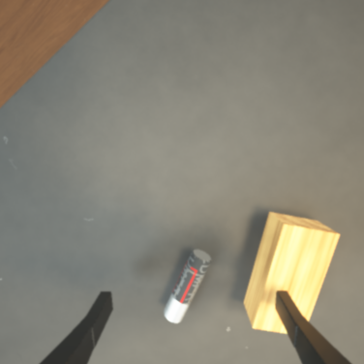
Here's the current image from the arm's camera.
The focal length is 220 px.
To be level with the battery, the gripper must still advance 0.4 in.
